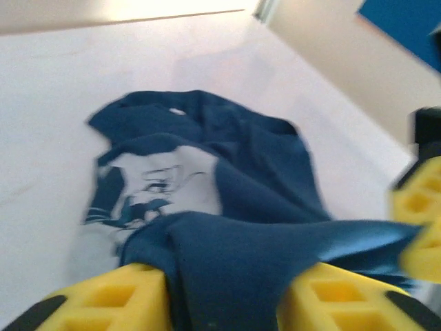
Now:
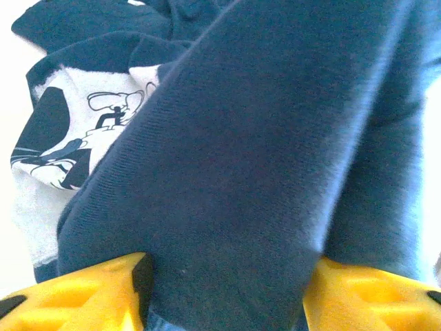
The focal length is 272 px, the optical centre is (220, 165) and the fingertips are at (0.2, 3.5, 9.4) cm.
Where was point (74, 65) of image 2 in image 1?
[133, 152]
